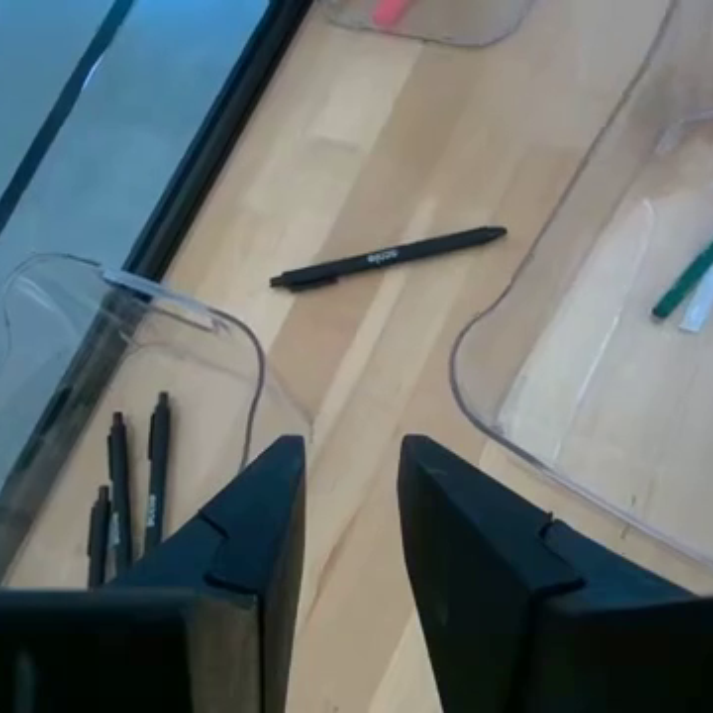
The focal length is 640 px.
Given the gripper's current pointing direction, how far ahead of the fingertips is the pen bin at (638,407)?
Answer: Approx. 7.9 inches.
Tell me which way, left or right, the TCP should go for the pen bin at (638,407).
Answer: Right.
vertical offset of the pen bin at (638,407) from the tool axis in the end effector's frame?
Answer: Down 3.0 inches.
